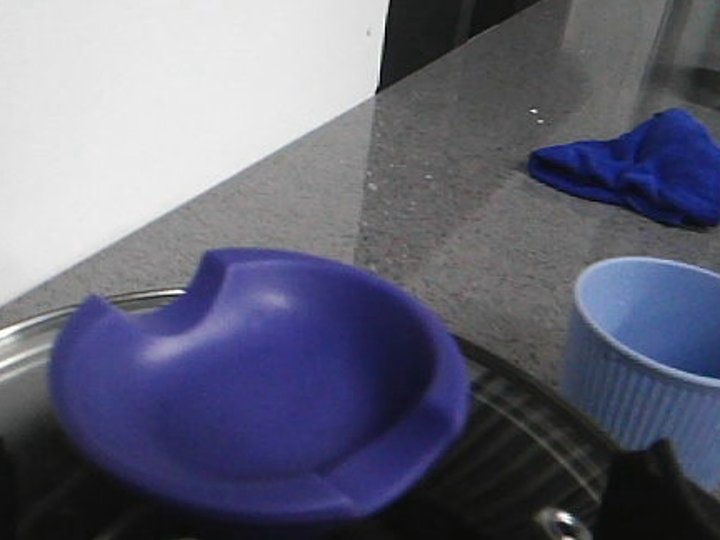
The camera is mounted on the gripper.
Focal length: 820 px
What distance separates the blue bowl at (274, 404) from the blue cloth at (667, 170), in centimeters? 58cm or so.
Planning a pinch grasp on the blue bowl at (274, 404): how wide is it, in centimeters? Around 6cm across.
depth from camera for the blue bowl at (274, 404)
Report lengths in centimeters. 13cm or so.
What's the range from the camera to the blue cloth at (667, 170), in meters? It's roughly 0.63m from the lens.
